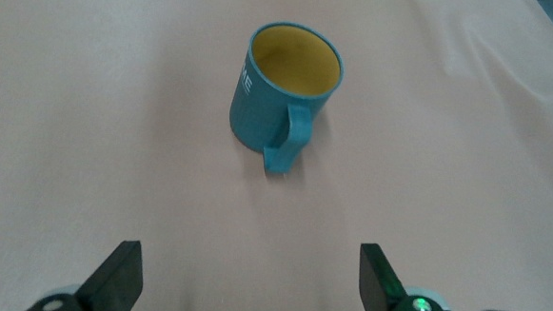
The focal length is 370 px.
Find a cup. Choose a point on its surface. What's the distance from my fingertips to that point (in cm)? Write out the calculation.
Where the fingertips would meet: at (252, 250), depth ≈ 16.4 cm
Cup: at (286, 103), depth ≈ 26.8 cm
Forward = object depth - fingertip depth = 26.8 - 16.4 = 10.4 cm
Right of the fingertips ≈ 1.8 cm
Down from the fingertips ≈ -6.8 cm
Distance = sqrt(forward^2 + right^2 + down^2) = sqrt(10.4^2 + 1.8^2 + (-6.8)^2) = 12.6 cm
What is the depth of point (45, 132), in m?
0.291
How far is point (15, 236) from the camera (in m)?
0.244
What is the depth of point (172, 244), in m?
0.269
